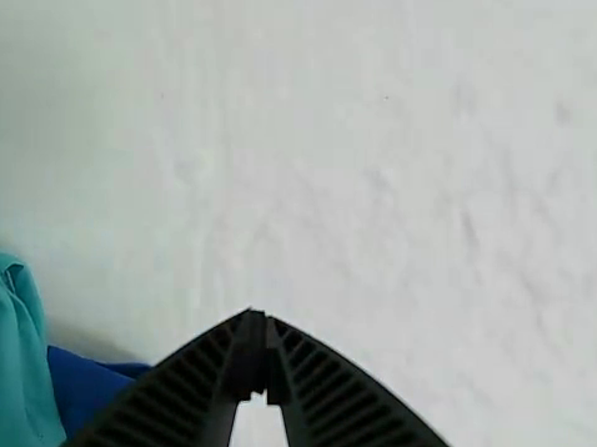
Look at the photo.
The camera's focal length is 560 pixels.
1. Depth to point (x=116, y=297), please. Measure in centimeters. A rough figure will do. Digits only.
25
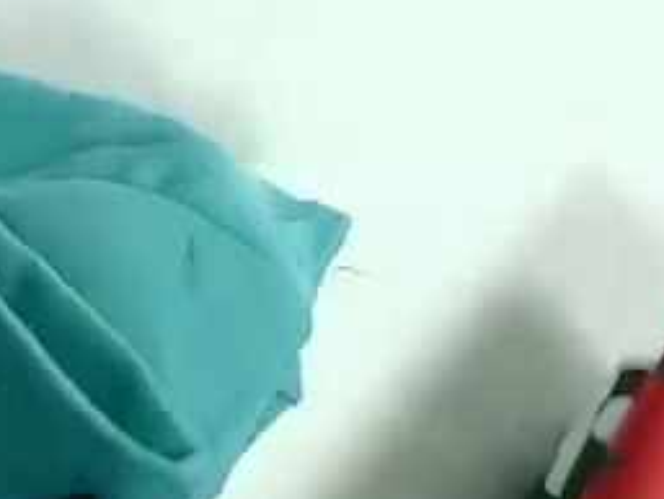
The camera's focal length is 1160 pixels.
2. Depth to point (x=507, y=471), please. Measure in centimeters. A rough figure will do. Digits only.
24
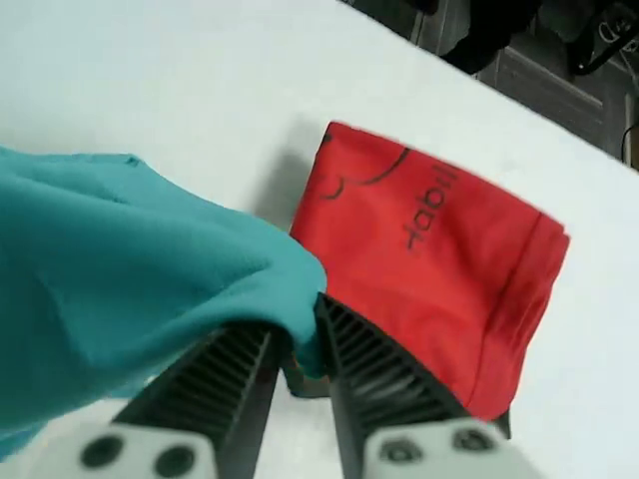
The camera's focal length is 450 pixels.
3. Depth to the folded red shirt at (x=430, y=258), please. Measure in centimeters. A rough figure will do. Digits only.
28
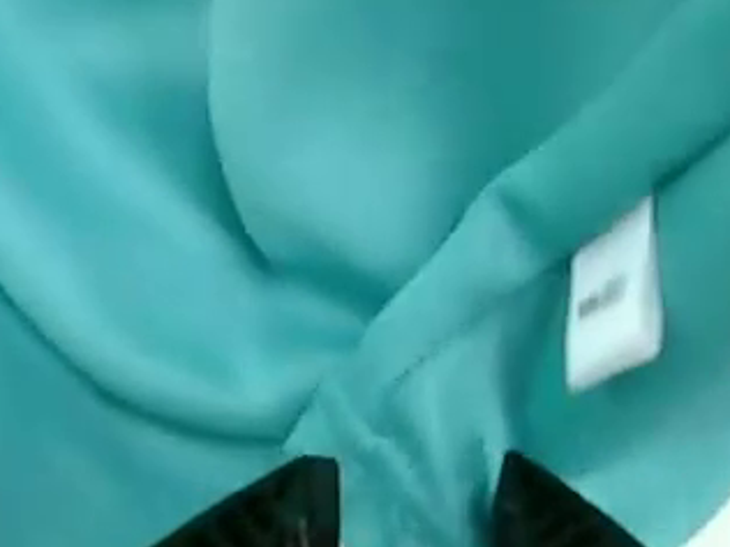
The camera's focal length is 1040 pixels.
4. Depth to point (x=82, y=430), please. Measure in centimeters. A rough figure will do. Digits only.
16
